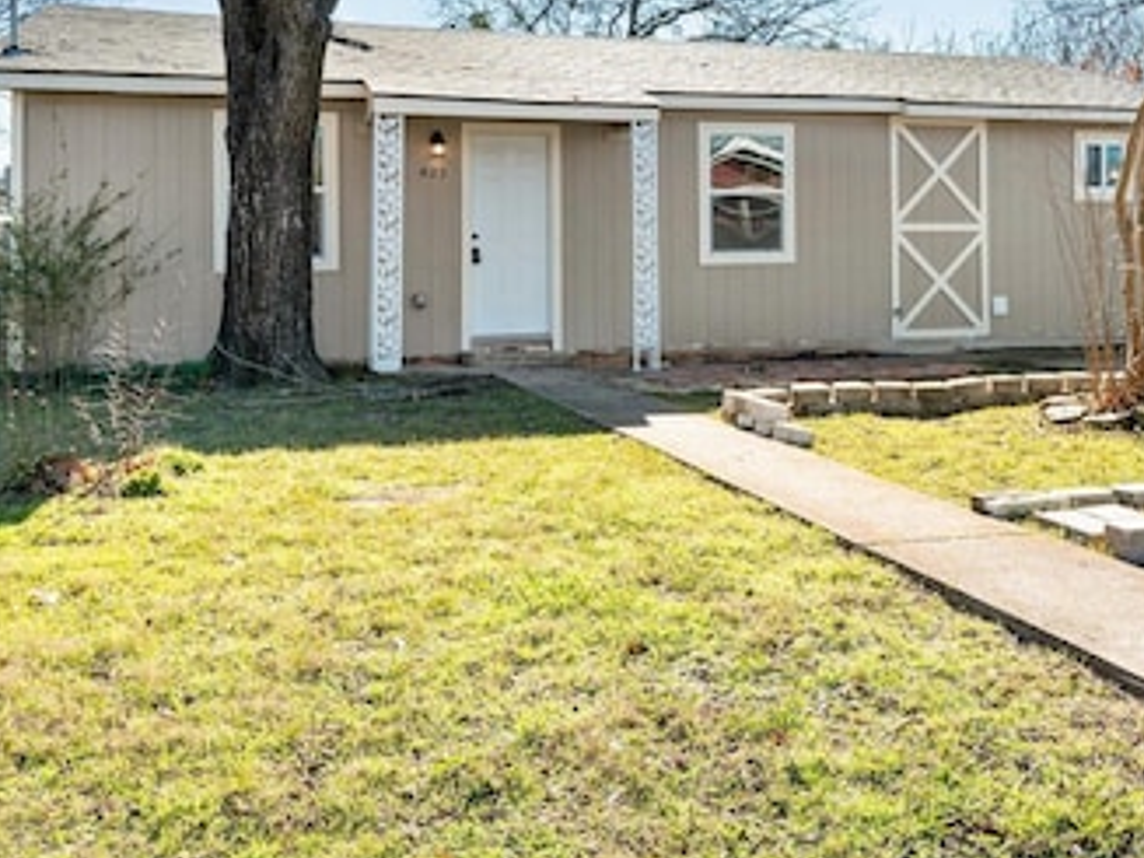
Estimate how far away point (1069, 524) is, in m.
4.656
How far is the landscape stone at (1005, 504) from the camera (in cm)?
500.8
